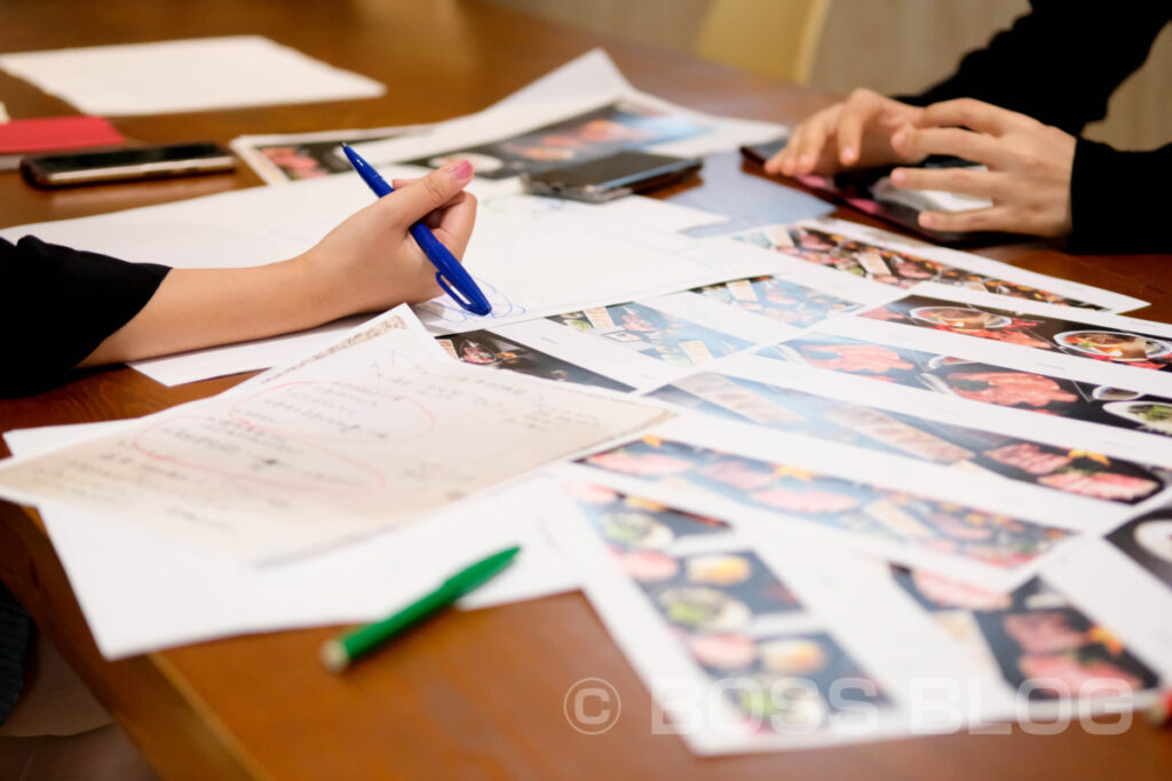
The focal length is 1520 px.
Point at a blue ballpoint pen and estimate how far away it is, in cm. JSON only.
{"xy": [429, 246], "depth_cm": 99.1}
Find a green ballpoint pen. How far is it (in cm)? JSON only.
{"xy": [412, 612], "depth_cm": 69.5}
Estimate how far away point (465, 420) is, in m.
0.835
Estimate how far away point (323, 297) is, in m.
0.970
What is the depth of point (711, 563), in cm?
73.0
